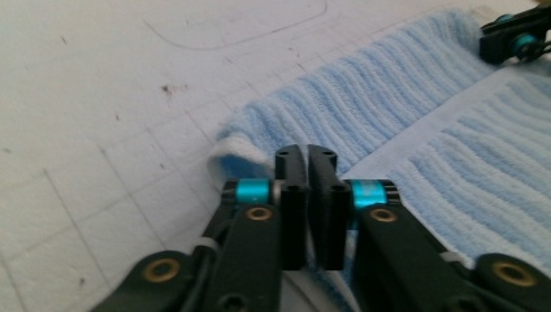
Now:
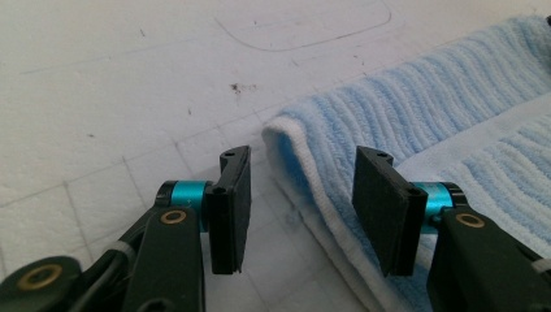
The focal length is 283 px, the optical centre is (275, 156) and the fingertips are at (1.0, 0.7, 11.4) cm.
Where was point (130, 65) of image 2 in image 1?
[50, 74]
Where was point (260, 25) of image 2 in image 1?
[192, 24]
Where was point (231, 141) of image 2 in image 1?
[162, 142]
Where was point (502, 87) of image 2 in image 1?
[440, 79]
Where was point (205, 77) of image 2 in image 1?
[134, 80]
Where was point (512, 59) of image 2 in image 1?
[448, 52]
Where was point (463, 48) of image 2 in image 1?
[401, 45]
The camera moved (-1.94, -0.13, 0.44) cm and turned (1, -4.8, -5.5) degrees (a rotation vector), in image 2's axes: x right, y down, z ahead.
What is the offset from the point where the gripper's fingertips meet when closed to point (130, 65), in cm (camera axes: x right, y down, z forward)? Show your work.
In image 1: (50, 74)
Lens distortion: small
Without the rotation = (50, 74) rotated by (-1, 4.8, 5.5) degrees = (95, 65)
Shift in x = 95 - 130 = -35 px
Pixels from centre = 95 - 275 = -180 px
Depth = (focal length * move right - pixels from centre * move ahead) / shift = (283 * (-1.94) - (-180) * 0.44) / (-35) = (-549.02 - (-79.2)) / (-35) = -469.82 / (-35) = 13.4 cm
Right of the camera = (x - centre x) * depth / focal length = (130 - 275) * 13.4 / 283 = -6.9 cm
Down from the camera = (y - centre y) * depth / focal length = (65 - 156) * 13.4 / 283 = -4.3 cm
From the fingertips = (right, down, depth) - fingertips = (-6.9, -4.3, 13.4) - (1.0, 0.7, 11.4) = (-7.9, -5.0, 2.0) cm
Between the fingers? no
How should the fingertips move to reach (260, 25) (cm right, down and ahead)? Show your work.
In image 1: (192, 24)
Lens distortion: small
Without the rotation = (192, 24) rotated by (-1, 4.8, 5.5) degrees = (230, 26)
Shift in x = 230 - 260 = -30 px
Pixels from centre = 230 - 275 = -45 px
Depth = (focal length * move right - pixels from centre * move ahead) / shift = (283 * (-1.94) - (-45) * 0.44) / (-30) = (-549.02 - (-19.8)) / (-30) = -529.22 / (-30) = 17.6 cm
Right of the camera = (x - centre x) * depth / focal length = (260 - 275) * 17.6 / 283 = -0.9 cm
Down from the camera = (y - centre y) * depth / focal length = (25 - 156) * 17.6 / 283 = -8.1 cm
From the fingertips = (right, down, depth) - fingertips = (-0.9, -8.1, 17.6) - (1.0, 0.7, 11.4) = (-1.9, -8.8, 6.2) cm
Between the fingers? no
